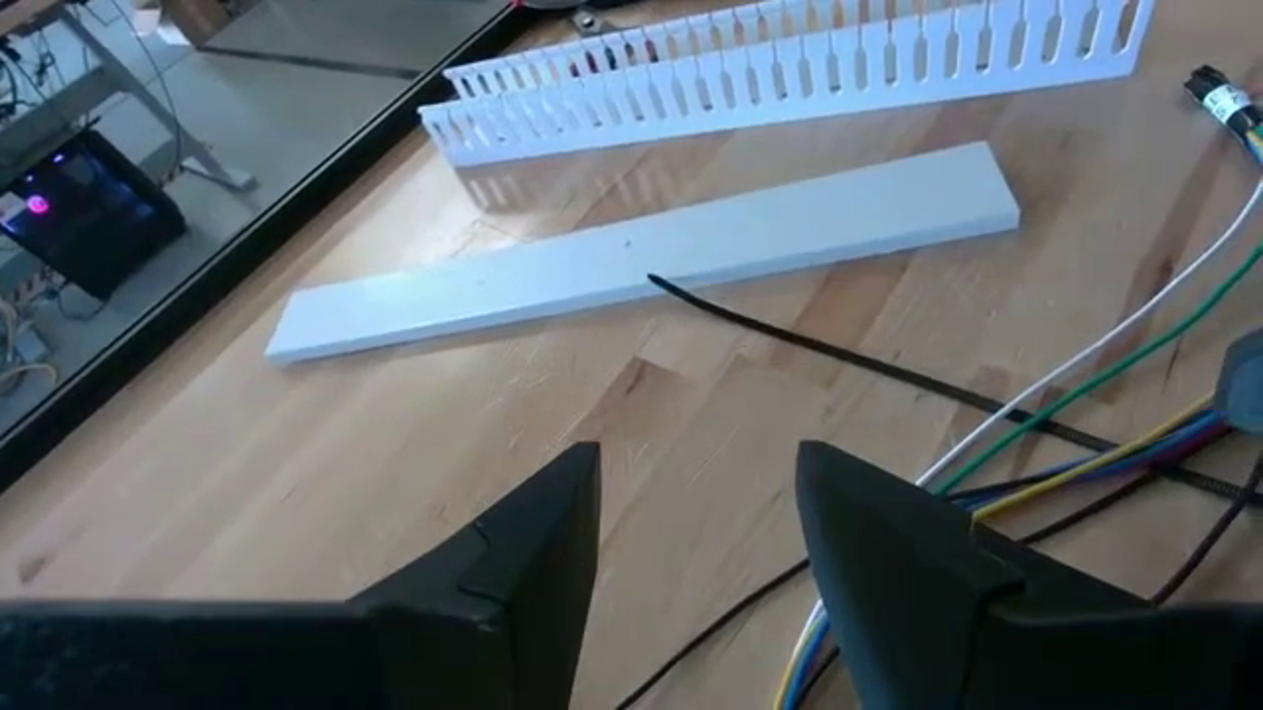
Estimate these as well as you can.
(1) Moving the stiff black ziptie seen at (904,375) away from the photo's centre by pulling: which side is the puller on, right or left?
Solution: right
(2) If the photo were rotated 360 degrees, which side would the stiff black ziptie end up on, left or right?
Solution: right
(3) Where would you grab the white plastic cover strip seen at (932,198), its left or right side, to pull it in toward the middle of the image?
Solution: left
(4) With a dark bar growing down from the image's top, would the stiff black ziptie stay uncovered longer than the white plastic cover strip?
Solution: yes
